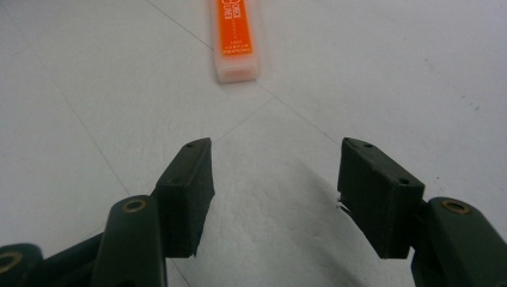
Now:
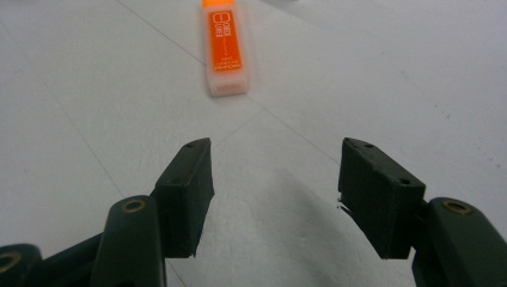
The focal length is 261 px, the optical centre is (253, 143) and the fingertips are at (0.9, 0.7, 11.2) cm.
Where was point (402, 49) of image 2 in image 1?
[426, 35]
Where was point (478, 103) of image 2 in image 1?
out of view
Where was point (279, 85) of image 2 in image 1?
[291, 72]
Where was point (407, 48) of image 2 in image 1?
[431, 34]
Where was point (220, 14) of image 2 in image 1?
out of view
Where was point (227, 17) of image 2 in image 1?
out of view
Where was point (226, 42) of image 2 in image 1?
[235, 24]
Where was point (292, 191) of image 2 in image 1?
[305, 186]
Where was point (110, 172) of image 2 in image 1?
[111, 162]
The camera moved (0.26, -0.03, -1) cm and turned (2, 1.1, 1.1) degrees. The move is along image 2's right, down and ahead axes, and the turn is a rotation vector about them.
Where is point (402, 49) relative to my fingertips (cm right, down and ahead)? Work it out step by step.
Same point in image 1: (426, 35)
Lens distortion: small
Without the rotation = (426, 35) rotated by (-2, -1.1, -1.1) degrees = (415, 44)
Parallax in x = 415 - 402 = 13 px
Pixels from centre = 415 - 253 = 162 px
Depth = (focal length * move right - pixels from centre * move ahead) / parallax = (261 * 0.26 - 162 * (-1)) / 13 = (67.86 - (-162)) / 13 = 229.86 / 13 = 17.7 cm
Right of the camera = (x - centre x) * depth / focal length = (402 - 253) * 17.7 / 261 = 10.1 cm
Down from the camera = (y - centre y) * depth / focal length = (49 - 143) * 17.7 / 261 = -6.4 cm
From the fingertips = (right, down, depth) - fingertips = (10.1, -6.4, 17.7) - (0.9, 0.7, 11.2) = (9.2, -7.1, 6.5) cm
Would closing now pinch that exact spot? no
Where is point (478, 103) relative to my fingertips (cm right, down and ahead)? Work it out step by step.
Same point in image 1: out of view, so can't triangulate
Depth by eye ~ 15.7 cm
Right of the camera ~ 13.7 cm
Down from the camera ~ -2.4 cm
From the fingertips = (right, down, depth) - fingertips = (13.7, -2.4, 15.7) - (0.9, 0.7, 11.2) = (12.8, -3.1, 4.5) cm
Would closing now pinch that exact spot? no
